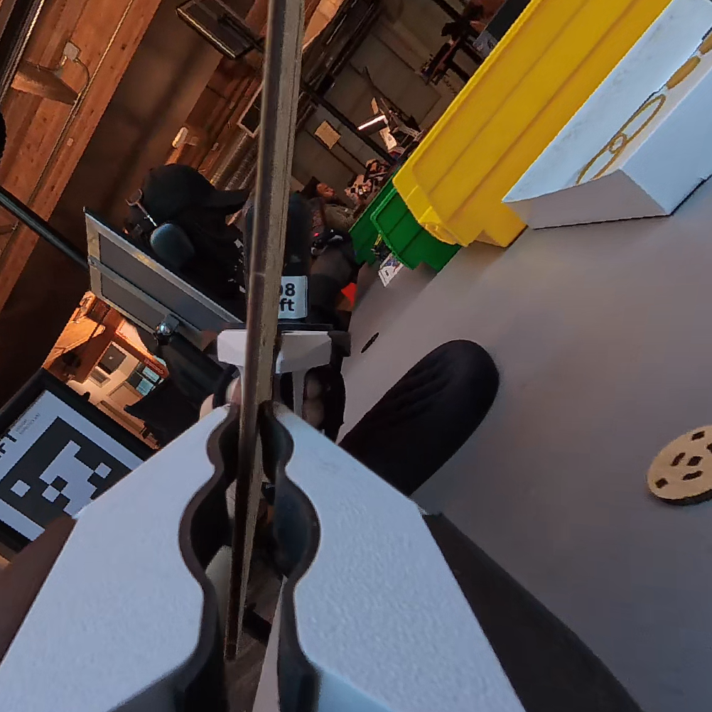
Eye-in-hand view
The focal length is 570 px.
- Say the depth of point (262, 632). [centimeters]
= 79
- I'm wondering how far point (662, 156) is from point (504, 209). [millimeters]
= 204
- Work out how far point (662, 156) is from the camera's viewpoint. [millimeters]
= 306
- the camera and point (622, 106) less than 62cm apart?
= yes
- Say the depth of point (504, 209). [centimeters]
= 51
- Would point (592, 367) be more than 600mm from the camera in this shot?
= no
